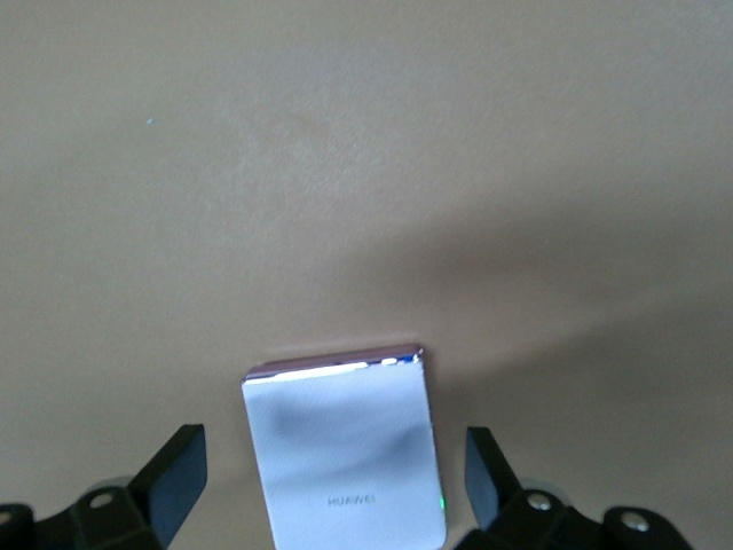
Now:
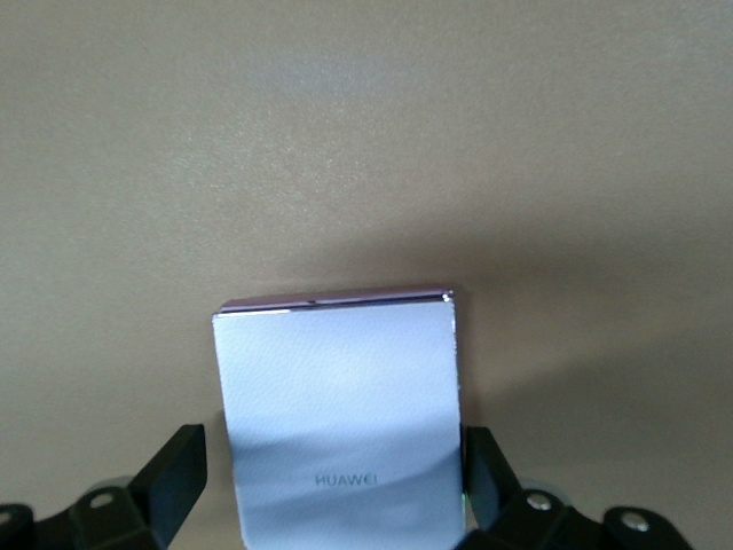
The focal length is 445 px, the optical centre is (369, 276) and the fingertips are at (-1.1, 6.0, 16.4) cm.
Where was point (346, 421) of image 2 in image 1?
[347, 456]
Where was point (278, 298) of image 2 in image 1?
[290, 364]
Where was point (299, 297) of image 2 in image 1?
[306, 362]
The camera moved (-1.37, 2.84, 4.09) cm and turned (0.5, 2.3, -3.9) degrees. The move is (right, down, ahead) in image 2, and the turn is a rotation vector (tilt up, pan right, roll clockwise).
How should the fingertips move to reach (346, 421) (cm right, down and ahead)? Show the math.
Match in image 1: (347, 456)
Lens distortion: small
Corrected for the turn = (347, 456) rotated by (-0.5, -2.3, 3.9) degrees = (317, 459)
Shift in y = 459 - 421 = 38 px
Pixels from centre = 459 - 276 = 183 px
Depth = (focal length * move down - pixels from centre * move ahead) / shift = (445 * 2.84 - 183 * 4.09) / 38 = (1263.8 - 748.47) / 38 = 515.33 / 38 = 13.6 cm
Right of the camera = (x - centre x) * depth / focal length = (346 - 369) * 13.6 / 445 = -0.7 cm
Down from the camera = (y - centre y) * depth / focal length = (421 - 276) * 13.6 / 445 = 4.4 cm
From the fingertips = (right, down, depth) - fingertips = (-0.7, 4.4, 13.6) - (-1.1, 6.0, 16.4) = (0.4, -1.6, -2.8) cm
Would closing now pinch that exact spot? no
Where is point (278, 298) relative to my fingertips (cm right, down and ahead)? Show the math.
Match in image 1: (290, 364)
Lens distortion: small
Corrected for the turn = (290, 364) rotated by (-0.5, -2.3, 3.9) degrees = (265, 363)
Shift in y = 363 - 298 = 65 px
Pixels from centre = 363 - 276 = 87 px
Depth = (focal length * move down - pixels from centre * move ahead) / shift = (445 * 2.84 - 87 * 4.09) / 65 = (1263.8 - 355.83) / 65 = 907.97 / 65 = 14.0 cm
Right of the camera = (x - centre x) * depth / focal length = (278 - 369) * 14.0 / 445 = -2.9 cm
Down from the camera = (y - centre y) * depth / focal length = (298 - 276) * 14.0 / 445 = 0.7 cm
From the fingertips = (right, down, depth) - fingertips = (-2.9, 0.7, 14.0) - (-1.1, 6.0, 16.4) = (-1.8, -5.3, -2.4) cm
Would closing now pinch that exact spot? no
